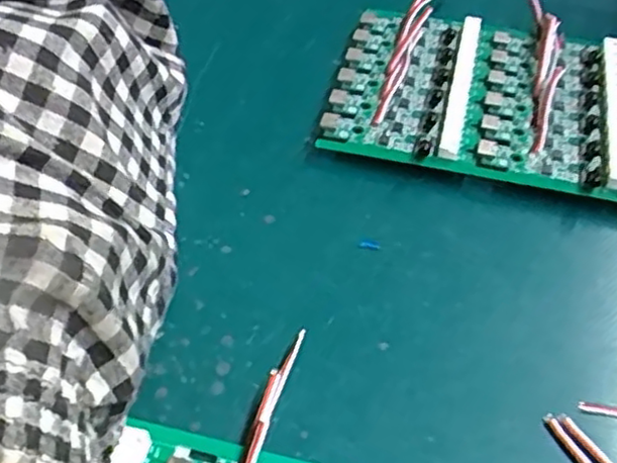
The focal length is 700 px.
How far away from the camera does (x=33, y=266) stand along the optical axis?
15.2cm

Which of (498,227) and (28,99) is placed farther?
(498,227)

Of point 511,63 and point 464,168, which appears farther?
point 511,63

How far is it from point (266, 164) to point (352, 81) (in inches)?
2.21

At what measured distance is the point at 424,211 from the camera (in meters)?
0.265

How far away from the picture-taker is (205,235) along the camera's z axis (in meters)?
0.256

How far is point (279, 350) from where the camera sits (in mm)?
223

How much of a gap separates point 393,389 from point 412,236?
0.064m

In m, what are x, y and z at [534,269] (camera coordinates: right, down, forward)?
(0.080, 0.013, 0.248)

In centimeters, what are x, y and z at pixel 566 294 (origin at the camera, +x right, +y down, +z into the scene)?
(8.8, 2.2, 24.0)

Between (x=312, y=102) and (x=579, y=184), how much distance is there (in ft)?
0.375

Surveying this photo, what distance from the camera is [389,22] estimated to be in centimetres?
33.3

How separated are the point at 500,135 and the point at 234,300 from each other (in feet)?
0.414

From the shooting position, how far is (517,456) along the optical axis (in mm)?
203

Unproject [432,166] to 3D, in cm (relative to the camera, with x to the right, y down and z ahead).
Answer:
(4.8, -2.5, 27.2)

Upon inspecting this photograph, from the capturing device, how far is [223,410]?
0.210 m

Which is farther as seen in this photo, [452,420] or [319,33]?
[319,33]

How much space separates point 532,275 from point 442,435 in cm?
7.1

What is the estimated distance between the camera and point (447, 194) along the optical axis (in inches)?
10.63

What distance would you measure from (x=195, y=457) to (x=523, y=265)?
0.430 feet

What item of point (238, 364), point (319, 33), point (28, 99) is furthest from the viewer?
point (319, 33)

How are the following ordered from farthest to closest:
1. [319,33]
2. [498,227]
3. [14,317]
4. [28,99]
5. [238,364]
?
[319,33] > [498,227] > [238,364] > [28,99] > [14,317]

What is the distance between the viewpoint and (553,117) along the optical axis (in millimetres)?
287
